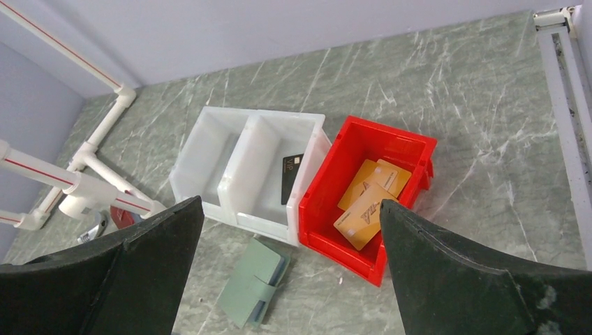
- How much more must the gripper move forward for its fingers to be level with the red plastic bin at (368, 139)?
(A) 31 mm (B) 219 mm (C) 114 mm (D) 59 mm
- B
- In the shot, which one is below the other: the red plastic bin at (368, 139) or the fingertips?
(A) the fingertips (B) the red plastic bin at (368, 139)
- A
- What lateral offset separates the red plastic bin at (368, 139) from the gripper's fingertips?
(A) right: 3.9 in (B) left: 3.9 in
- A
